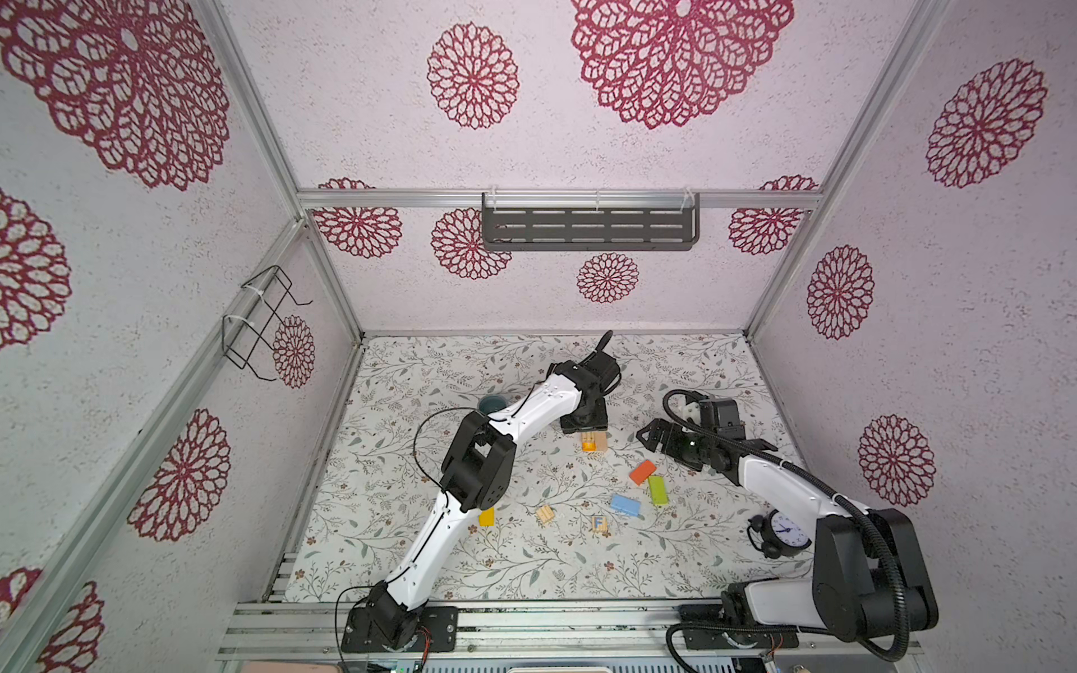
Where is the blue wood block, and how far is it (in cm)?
(619, 503), 90.2 cm
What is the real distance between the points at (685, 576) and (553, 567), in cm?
25.9
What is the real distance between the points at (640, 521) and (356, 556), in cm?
59.2
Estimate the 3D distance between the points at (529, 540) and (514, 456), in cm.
33.7
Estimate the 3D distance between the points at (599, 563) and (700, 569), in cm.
19.8
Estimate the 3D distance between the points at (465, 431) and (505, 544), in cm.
35.6
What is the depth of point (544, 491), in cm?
93.0
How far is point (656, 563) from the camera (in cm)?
83.2
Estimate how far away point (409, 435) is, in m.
1.024
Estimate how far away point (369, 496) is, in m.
0.922
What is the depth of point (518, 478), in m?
0.948
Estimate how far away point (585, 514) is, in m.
0.895
